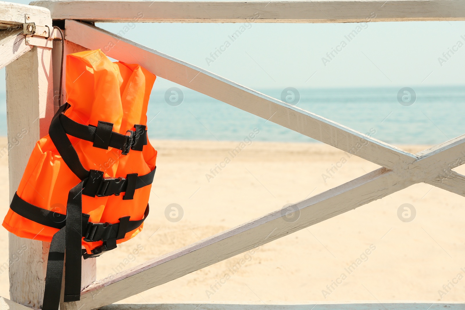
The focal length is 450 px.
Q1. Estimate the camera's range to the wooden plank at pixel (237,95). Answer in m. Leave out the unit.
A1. 1.36

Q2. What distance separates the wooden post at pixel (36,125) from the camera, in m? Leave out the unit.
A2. 1.43

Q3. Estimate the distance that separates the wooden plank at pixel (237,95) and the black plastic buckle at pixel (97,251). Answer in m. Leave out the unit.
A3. 0.65

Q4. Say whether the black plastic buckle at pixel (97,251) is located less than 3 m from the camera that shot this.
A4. Yes.

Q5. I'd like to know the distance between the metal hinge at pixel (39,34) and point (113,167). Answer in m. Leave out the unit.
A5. 0.48

